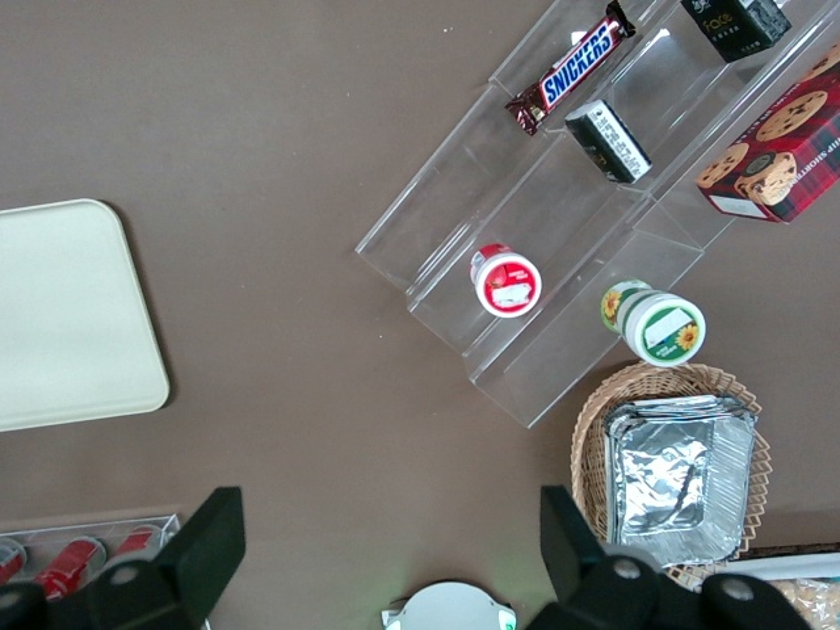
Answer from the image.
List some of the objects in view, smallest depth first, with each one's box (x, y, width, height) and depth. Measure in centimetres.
1. white plastic bottle: [601, 281, 105, 87]; 38.2 cm
2. white plastic bottle: [470, 243, 72, 75]; 39.1 cm
3. chocolate bar: [566, 100, 85, 84]; 40.6 cm
4. chocolate bar: [505, 0, 130, 135]; 46.9 cm
5. clear plastic tray: [357, 0, 483, 425]; 56.9 cm
6. silver foil package: [605, 395, 151, 171]; 60.0 cm
7. wicker basket: [571, 364, 201, 225]; 62.2 cm

